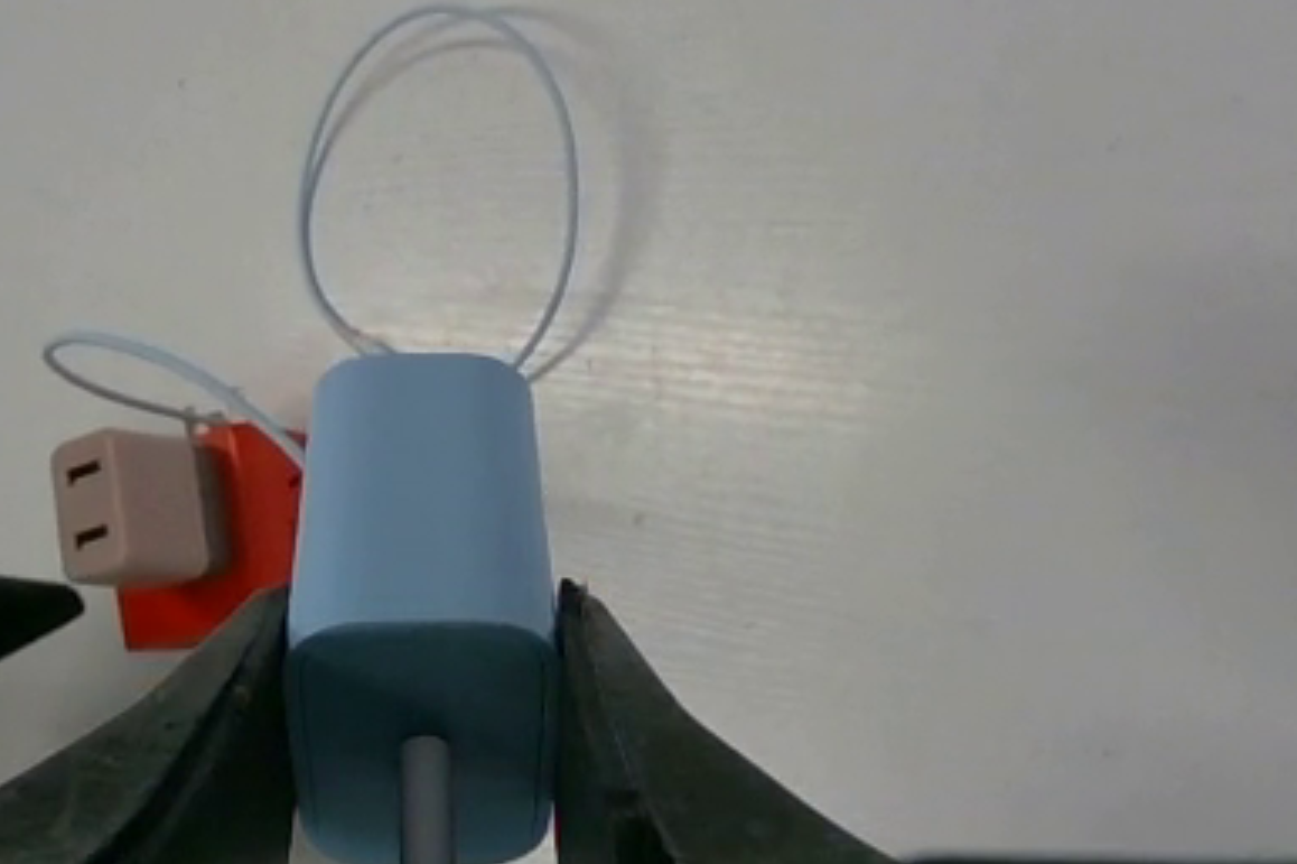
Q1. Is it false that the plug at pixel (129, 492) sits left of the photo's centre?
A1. no

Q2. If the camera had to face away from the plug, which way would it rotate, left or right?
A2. right

